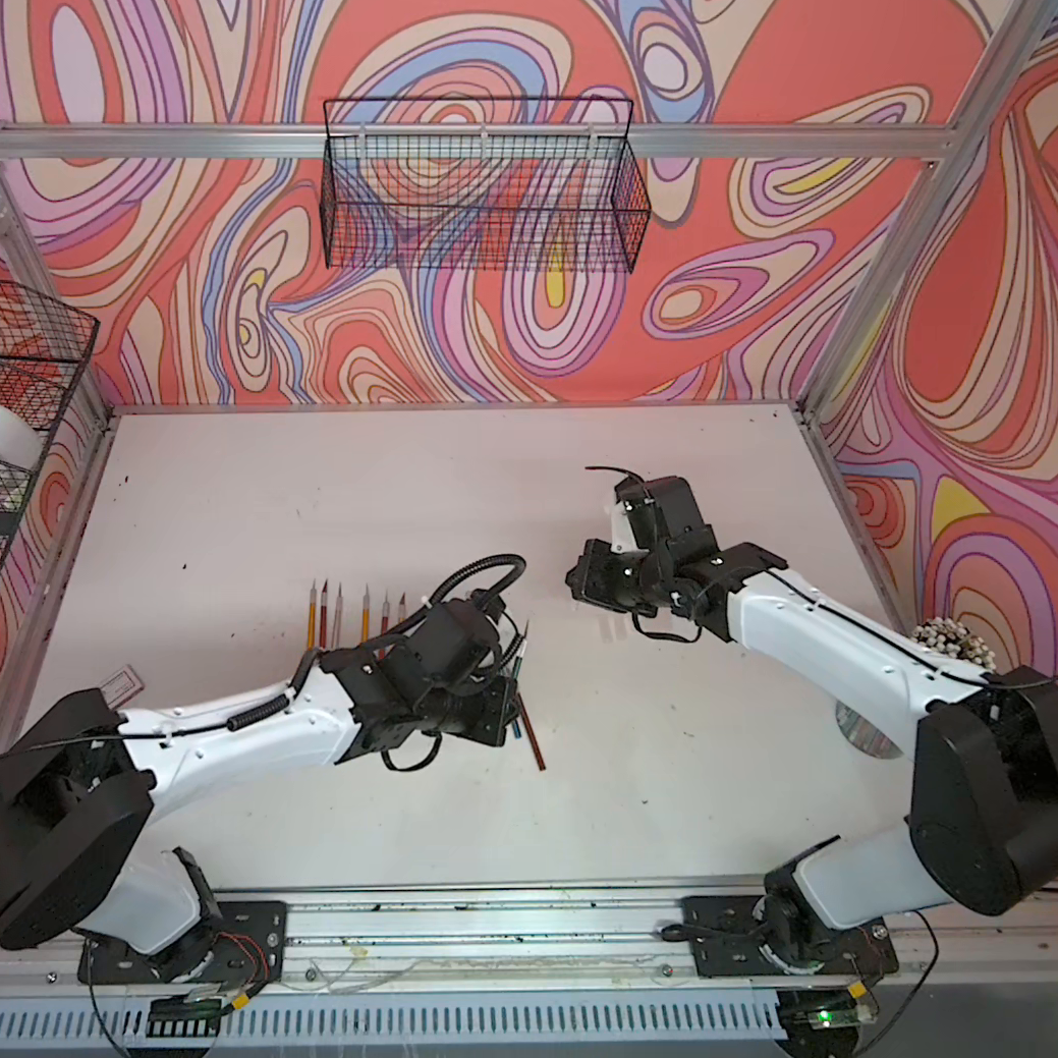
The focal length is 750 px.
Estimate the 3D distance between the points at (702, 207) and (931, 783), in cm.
78.9
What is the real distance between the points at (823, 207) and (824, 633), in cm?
71.7
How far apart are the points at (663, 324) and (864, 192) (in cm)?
30.4
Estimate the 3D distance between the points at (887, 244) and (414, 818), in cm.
97.9
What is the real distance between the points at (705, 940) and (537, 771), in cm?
22.7
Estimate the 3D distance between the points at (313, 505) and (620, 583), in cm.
49.9
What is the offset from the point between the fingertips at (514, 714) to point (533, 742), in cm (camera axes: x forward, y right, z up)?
6.5, 3.0, -5.4
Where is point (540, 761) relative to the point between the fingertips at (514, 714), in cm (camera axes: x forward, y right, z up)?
5.3, 3.6, -7.1
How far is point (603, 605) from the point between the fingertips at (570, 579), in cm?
10.0
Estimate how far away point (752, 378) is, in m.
1.240
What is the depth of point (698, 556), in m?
0.695
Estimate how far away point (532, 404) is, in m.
1.264
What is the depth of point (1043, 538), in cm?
80.0
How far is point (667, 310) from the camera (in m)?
1.140
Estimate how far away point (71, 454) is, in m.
1.192
